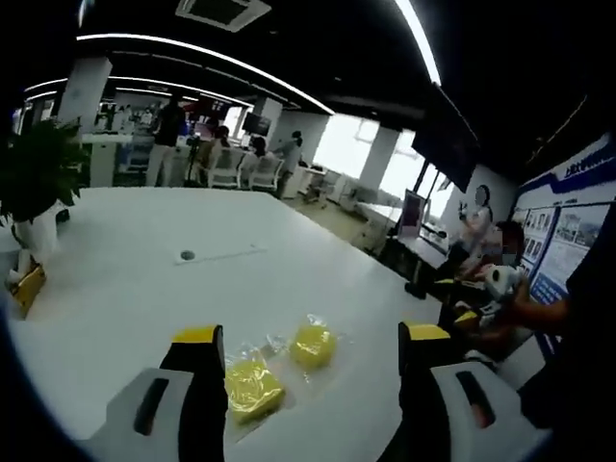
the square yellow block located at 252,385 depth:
8.1 inches
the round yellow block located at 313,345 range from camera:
12.3 inches
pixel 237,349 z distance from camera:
11.3 inches
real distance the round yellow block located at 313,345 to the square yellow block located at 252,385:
5.3 inches
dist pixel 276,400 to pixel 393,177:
201.6 inches
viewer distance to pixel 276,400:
8.2 inches
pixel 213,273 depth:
17.3 inches
